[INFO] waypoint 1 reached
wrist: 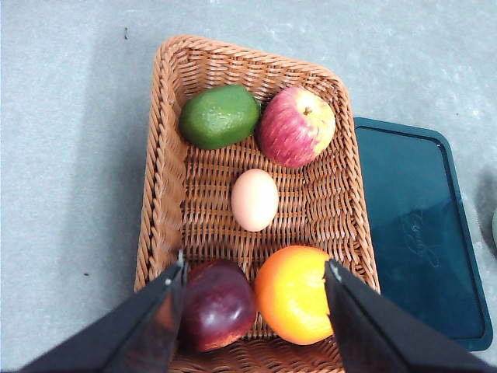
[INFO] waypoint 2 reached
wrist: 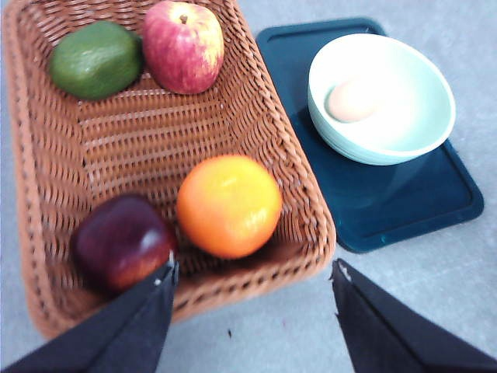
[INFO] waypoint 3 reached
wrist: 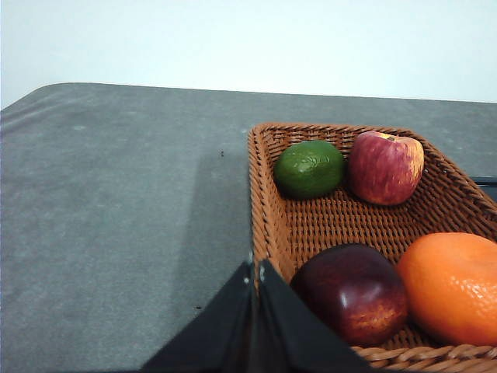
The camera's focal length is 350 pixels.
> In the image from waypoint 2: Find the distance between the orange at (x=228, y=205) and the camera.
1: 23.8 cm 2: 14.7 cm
1
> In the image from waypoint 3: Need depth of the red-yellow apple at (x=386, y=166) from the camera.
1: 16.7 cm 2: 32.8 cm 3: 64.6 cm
2
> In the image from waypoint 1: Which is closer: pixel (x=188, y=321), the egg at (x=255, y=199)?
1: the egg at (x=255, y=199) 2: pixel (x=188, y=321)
2
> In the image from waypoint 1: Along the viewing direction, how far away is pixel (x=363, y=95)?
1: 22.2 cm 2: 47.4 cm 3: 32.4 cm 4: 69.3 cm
2
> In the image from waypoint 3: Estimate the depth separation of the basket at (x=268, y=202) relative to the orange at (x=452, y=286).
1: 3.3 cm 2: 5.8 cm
2
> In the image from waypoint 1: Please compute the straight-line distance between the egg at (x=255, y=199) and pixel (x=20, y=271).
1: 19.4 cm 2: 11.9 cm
1
